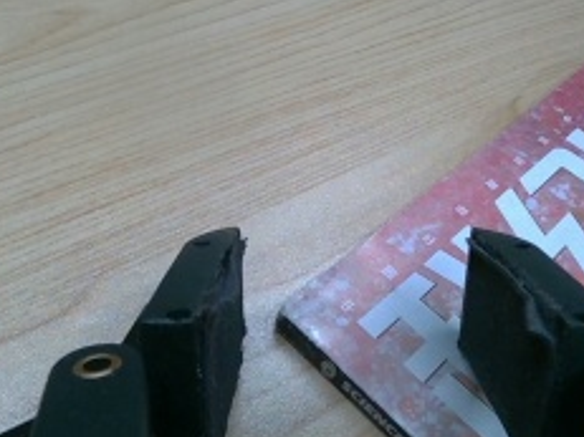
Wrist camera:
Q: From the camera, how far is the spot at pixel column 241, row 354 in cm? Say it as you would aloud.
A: ten centimetres
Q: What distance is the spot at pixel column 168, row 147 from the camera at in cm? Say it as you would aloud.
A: fourteen centimetres
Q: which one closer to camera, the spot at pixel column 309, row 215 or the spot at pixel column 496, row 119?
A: the spot at pixel column 309, row 215
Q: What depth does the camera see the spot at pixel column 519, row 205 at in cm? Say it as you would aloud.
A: thirteen centimetres
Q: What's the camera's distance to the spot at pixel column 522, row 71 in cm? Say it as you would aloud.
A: eighteen centimetres
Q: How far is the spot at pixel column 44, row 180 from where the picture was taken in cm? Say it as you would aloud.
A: thirteen centimetres
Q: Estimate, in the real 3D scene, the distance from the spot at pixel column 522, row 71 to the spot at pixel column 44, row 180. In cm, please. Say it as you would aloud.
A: fifteen centimetres
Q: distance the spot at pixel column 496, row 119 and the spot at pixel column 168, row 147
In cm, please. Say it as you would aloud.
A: nine centimetres
